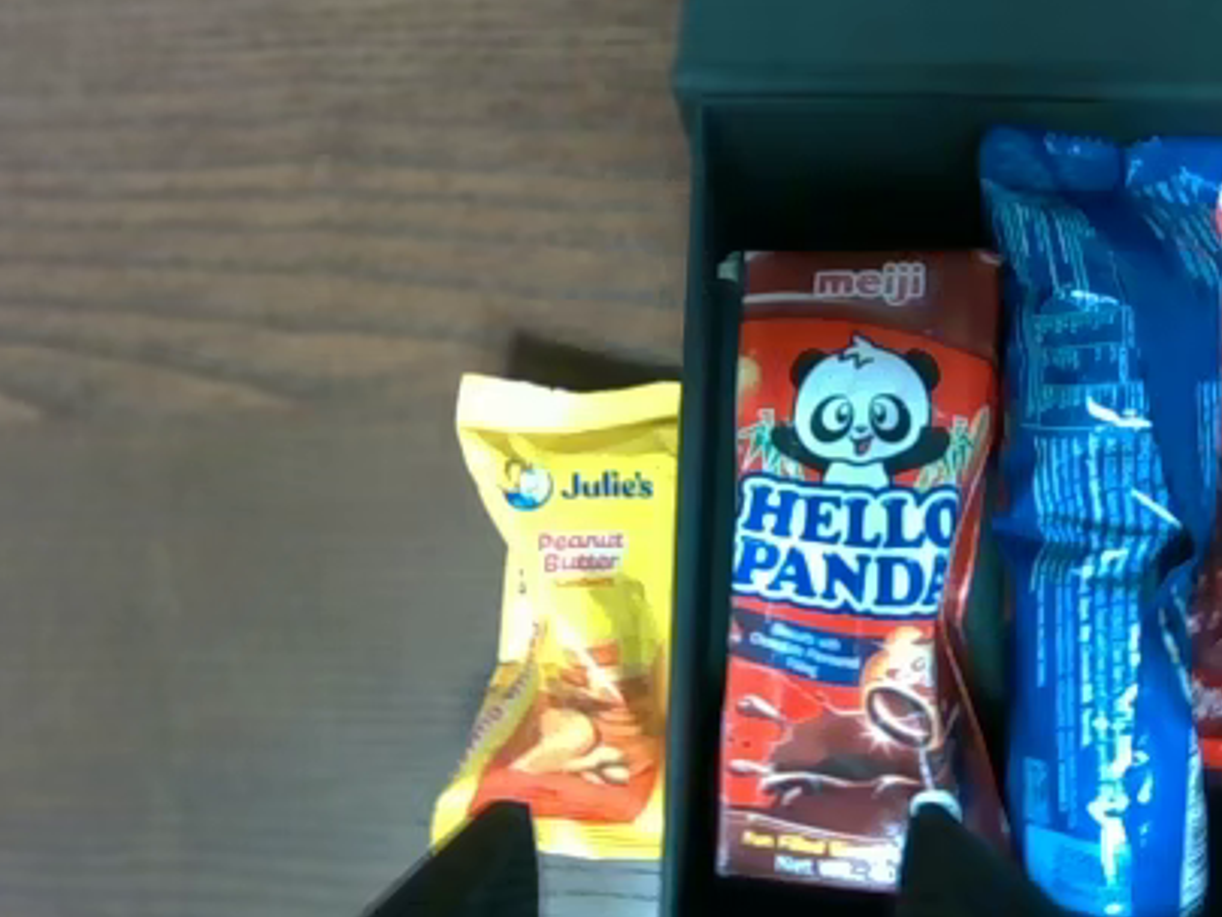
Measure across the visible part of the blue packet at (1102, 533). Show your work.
Actual size ≈ 4.1 cm
Opposite edges: (997, 528), (1208, 538)
Size in the image = √((1208 − 997)² + (538 − 528)²) = 211 px
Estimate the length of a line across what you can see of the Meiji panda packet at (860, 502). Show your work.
Actual size ≈ 13.0 cm
Opposite edges: (860, 255), (860, 888)
Size in the image = 888 − 255 = 633 px
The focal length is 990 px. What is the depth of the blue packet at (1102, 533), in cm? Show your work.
Depth = focal length × actual size ÷ size in the image = 990 × 4.1 ÷ 211 = 19.2 cm
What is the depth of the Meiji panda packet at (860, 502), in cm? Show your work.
Depth = focal length × actual size ÷ size in the image = 990 × 13.0 ÷ 633 = 20.3 cm
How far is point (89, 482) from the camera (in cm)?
28.2
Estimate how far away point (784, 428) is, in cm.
19.9
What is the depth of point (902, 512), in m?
0.198
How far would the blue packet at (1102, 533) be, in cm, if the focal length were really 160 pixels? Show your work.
Depth = focal length × actual size ÷ size in the image = 160 × 4.1 ÷ 211 = 3.1 cm
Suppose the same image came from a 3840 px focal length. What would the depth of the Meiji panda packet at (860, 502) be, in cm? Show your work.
Depth = focal length × actual size ÷ size in the image = 3840 × 13.0 ÷ 633 = 78.9 cm
